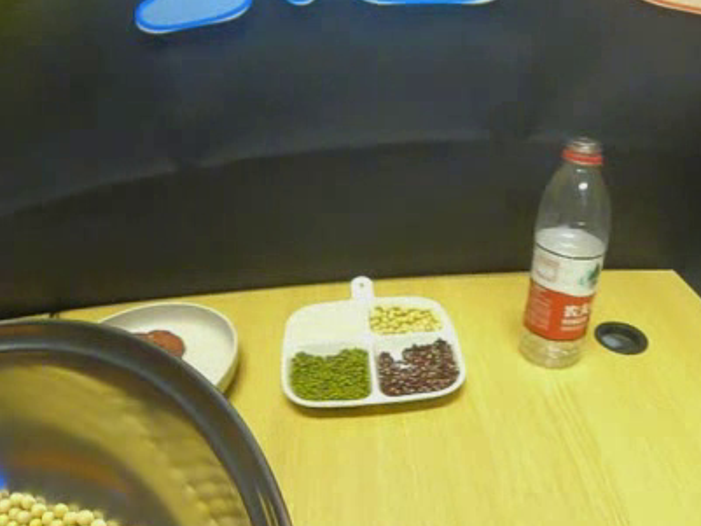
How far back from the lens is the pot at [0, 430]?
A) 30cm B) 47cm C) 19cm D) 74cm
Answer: C)
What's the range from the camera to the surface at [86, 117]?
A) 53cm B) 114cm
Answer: A)
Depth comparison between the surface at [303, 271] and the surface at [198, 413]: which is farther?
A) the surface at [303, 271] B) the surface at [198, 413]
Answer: A)
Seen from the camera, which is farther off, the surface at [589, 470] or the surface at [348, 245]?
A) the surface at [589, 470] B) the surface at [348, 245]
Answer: B)
